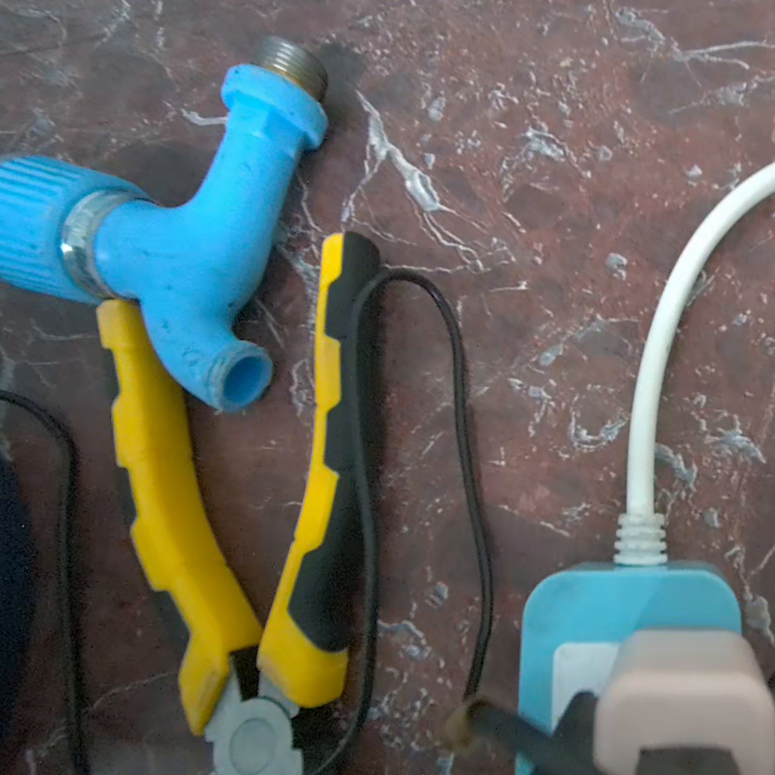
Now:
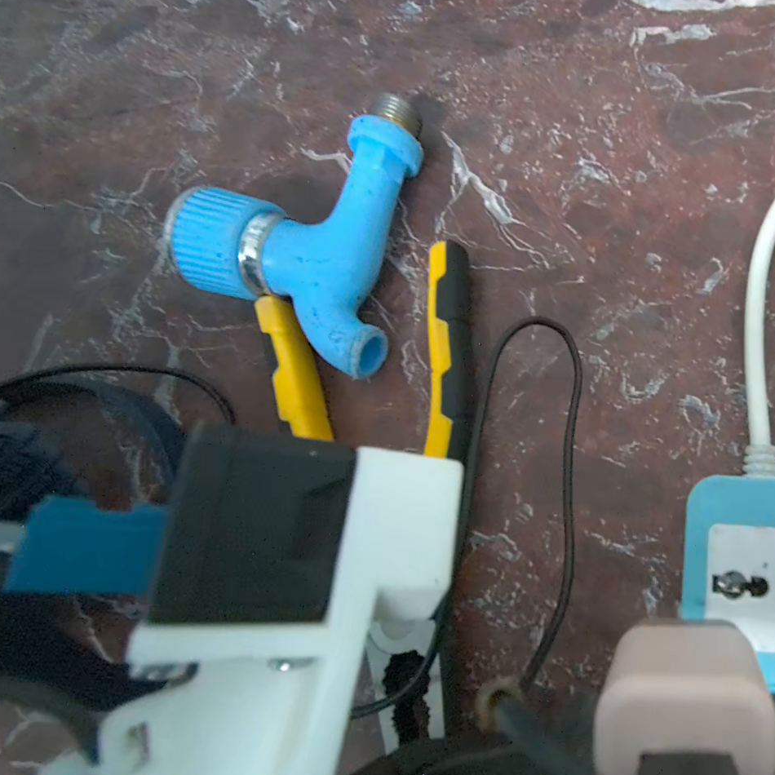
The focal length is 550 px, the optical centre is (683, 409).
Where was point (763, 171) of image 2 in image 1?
[761, 149]
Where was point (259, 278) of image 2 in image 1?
[94, 277]
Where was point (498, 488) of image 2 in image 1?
[406, 559]
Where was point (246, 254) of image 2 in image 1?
[73, 244]
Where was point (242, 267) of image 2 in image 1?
[69, 262]
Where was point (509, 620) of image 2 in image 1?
[411, 739]
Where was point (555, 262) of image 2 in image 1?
[491, 262]
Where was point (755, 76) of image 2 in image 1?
[755, 26]
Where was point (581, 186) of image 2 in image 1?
[528, 164]
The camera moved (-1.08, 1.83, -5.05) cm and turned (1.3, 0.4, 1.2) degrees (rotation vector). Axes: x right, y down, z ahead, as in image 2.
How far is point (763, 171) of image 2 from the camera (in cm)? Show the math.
Match in image 1: (761, 149)
Lens distortion: small, but non-square pixels can throw off triangulation
Depth ≈ 23.1 cm
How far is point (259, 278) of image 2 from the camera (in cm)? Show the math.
Match in image 1: (94, 277)
Lens distortion: small, but non-square pixels can throw off triangulation
Depth ≈ 20.8 cm
